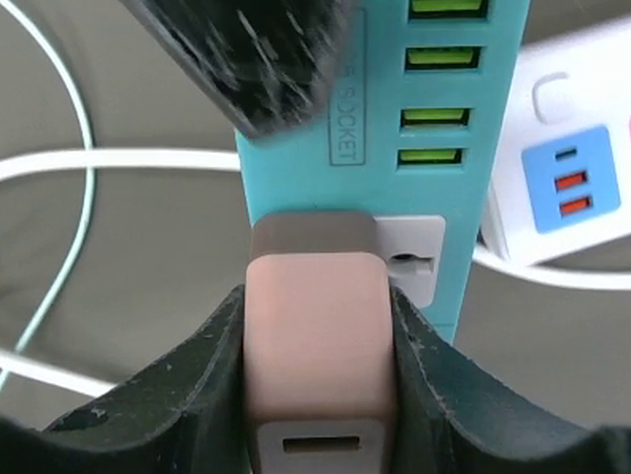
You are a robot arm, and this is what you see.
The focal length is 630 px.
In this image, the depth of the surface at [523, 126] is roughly 22.1 cm.
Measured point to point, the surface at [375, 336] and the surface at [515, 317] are 18.3 cm apart.
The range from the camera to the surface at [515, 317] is 27.3 cm.
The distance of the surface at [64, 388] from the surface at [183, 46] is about 23.4 cm.
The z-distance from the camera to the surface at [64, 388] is 27.3 cm.
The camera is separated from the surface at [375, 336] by 10.9 cm.
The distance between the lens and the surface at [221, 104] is 8.4 cm.
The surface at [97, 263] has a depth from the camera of 25.9 cm.
